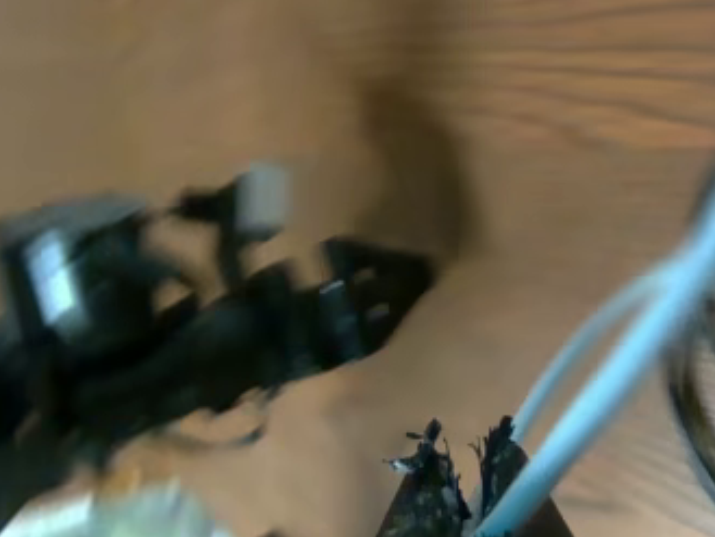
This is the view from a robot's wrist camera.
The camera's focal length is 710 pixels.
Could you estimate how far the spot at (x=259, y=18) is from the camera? Estimated at 0.615 metres.
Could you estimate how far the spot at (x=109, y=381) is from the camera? Estimated at 0.358 metres.
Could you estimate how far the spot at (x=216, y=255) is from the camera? Estimated at 0.426 metres.
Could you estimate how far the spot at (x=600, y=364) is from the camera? Estimated at 0.345 metres.
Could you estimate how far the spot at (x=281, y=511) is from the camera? Estimated at 0.722 metres.
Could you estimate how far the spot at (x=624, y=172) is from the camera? Estimated at 0.314 metres.
